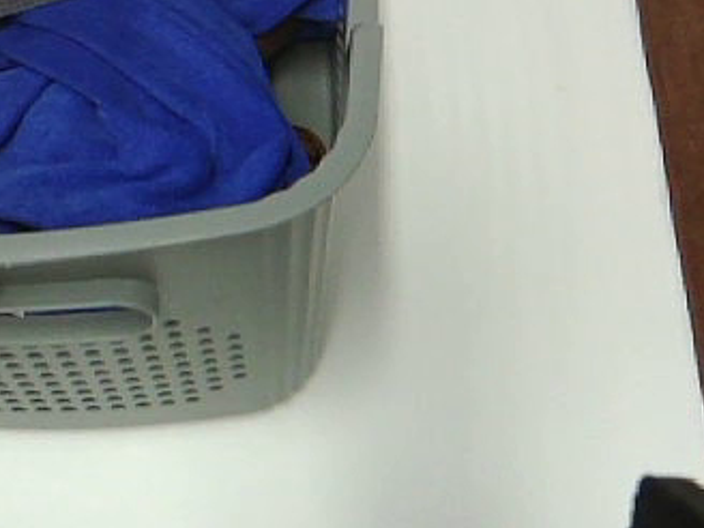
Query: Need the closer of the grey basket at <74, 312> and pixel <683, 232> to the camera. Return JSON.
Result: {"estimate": "grey basket at <74, 312>"}
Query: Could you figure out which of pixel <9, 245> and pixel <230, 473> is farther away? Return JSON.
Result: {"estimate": "pixel <230, 473>"}
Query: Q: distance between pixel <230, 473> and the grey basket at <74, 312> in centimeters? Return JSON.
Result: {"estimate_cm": 13.8}
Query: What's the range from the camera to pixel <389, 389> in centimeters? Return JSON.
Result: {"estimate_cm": 48.2}
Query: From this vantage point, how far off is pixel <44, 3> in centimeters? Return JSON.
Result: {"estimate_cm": 48.3}
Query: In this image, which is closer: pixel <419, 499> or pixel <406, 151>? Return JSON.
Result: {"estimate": "pixel <419, 499>"}
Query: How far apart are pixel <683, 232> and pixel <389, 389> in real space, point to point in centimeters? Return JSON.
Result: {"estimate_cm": 16.3}
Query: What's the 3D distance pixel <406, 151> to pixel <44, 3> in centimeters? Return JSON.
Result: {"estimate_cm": 19.0}
